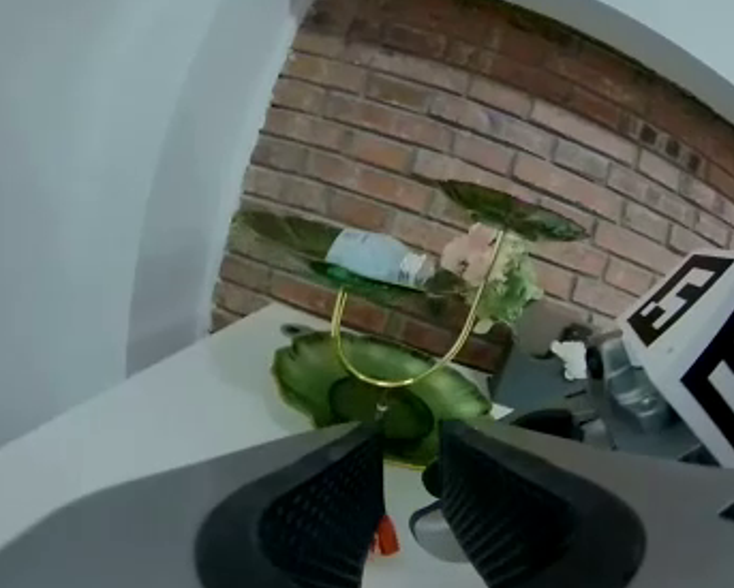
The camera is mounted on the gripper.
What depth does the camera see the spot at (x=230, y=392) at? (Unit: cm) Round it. 32 cm
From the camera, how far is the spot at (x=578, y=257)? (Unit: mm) 518 mm
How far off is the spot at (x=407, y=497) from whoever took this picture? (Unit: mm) 251 mm
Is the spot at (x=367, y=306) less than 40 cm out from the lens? No
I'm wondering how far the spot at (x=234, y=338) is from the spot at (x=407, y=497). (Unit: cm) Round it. 30 cm
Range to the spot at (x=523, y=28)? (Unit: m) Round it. 0.45 m
